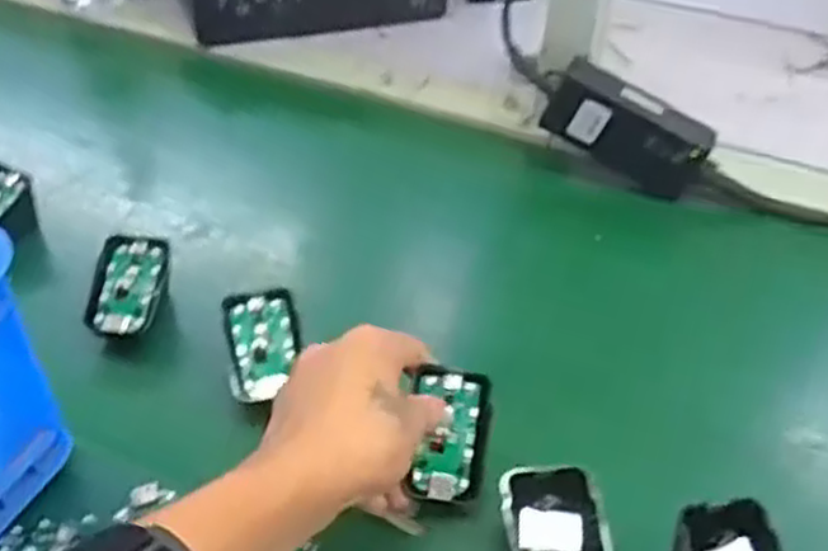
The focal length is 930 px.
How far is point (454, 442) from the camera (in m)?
0.48
